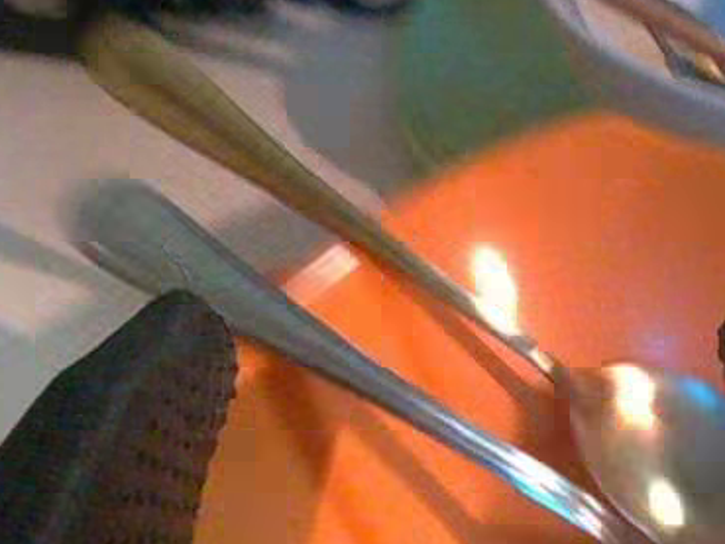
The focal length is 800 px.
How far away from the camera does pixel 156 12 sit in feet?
1.101

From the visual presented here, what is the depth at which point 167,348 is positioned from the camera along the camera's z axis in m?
0.086

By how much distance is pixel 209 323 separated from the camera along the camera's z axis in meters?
0.097

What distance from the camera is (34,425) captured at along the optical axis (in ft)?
0.238

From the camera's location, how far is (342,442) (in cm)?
14.6

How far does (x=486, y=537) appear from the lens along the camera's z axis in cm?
14.8

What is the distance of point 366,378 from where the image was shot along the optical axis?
145mm

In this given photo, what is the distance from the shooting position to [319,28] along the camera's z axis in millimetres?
346

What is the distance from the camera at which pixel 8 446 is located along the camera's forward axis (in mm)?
70
